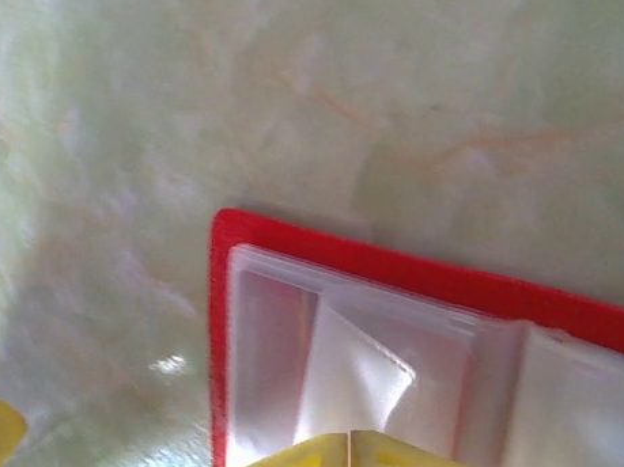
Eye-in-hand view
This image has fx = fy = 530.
Report the depth value at the spot at (109, 213). In millimeters, please. It's roughly 161 mm from the lens.
Which is nearer to us in this shot, the spot at (287, 22) or the spot at (524, 413)? The spot at (524, 413) sits closer.
Judging from the image, how far is the spot at (287, 22) from the spot at (10, 37)? In millimeters, please. Somewhere around 118 mm.
Is the spot at (336, 46) at less than 60 mm from the camera? Answer yes or no. No
Is the spot at (369, 441) or the spot at (10, 37) the nearer one? the spot at (369, 441)
